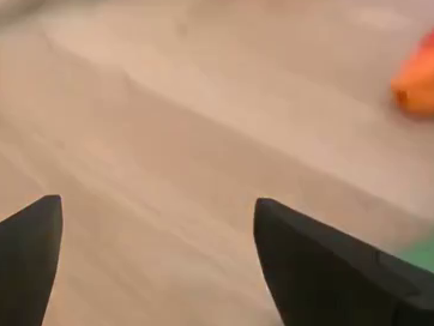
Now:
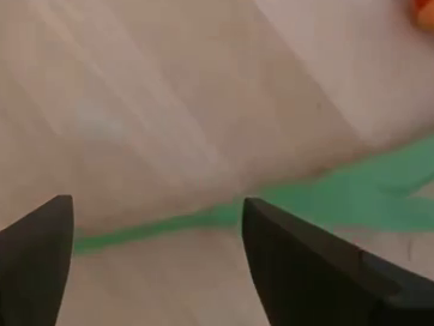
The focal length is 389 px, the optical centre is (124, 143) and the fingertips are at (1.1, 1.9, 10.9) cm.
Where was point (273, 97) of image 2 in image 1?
[321, 208]
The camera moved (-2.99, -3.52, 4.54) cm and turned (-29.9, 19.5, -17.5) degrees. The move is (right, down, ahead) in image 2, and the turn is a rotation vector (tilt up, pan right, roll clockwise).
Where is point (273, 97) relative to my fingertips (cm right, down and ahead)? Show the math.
In image 1: (321, 208)
Lens distortion: small
Corrected for the turn = (321, 208) rotated by (29.9, -19.5, 17.5) degrees = (180, 38)
Shift in x = 180 - 273 = -93 px
Pixels from centre = 180 - 124 = 56 px
Depth = (focal length · move right - pixels from centre · move ahead) / shift = (389 · (-2.99) - 56 · 4.54) / (-93) = (-1163.11 - 254.24) / (-93) = -1417.35 / (-93) = 15.2 cm
Right of the camera = (x - centre x) · depth / focal length = (273 - 124) · 15.2 / 389 = 5.8 cm
Down from the camera = (y - centre y) · depth / focal length = (97 - 143) · 15.2 / 389 = -1.8 cm
From the fingertips = (right, down, depth) - fingertips = (5.8, -1.8, 15.2) - (1.1, 1.9, 10.9) = (4.7, -3.7, 4.3) cm
Would closing now pinch that exact spot? no
